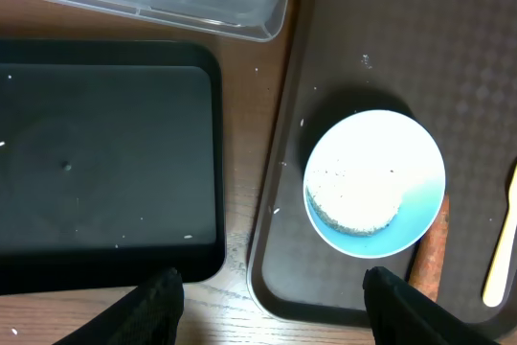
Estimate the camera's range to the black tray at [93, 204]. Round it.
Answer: 0.27 m
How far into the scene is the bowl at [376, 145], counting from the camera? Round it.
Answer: 0.28 m
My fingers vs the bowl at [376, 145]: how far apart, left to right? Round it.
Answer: 0.10 m right
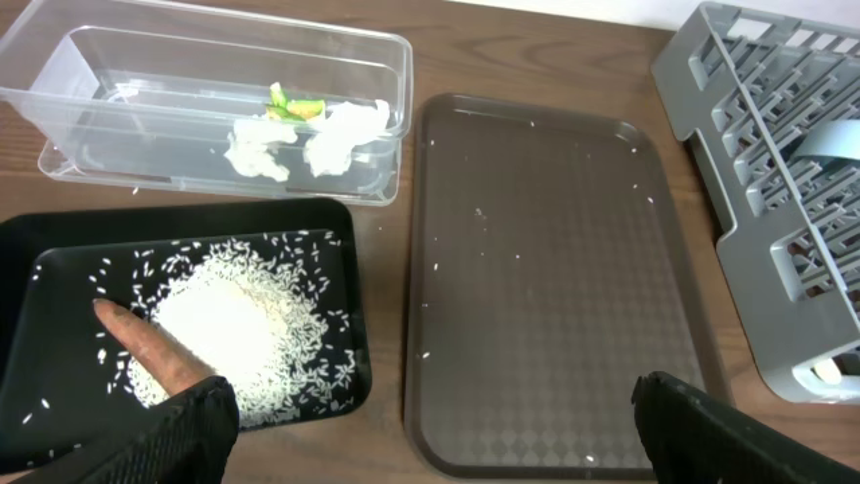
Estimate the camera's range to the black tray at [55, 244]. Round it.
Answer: 0.36 m
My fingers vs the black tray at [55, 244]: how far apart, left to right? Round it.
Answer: 0.31 m left
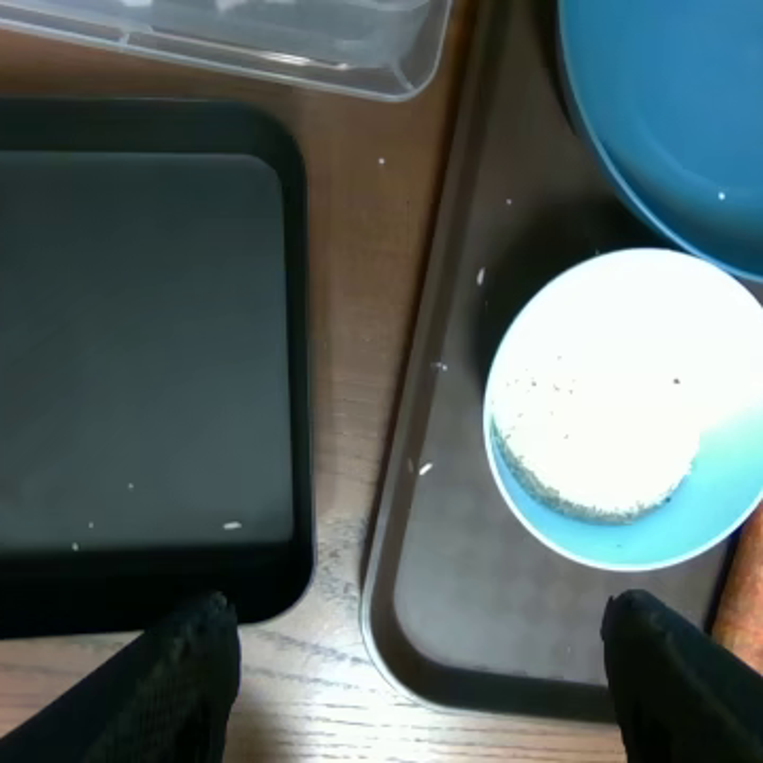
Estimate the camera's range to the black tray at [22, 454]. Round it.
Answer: 0.27 m
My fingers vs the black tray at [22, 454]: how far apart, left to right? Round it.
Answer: 0.16 m left
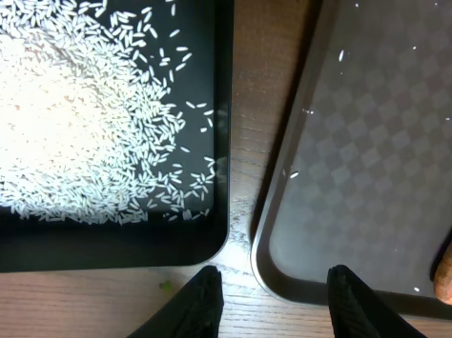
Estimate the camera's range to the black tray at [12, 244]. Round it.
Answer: 0.19 m
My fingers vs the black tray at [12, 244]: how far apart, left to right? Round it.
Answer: 0.16 m left
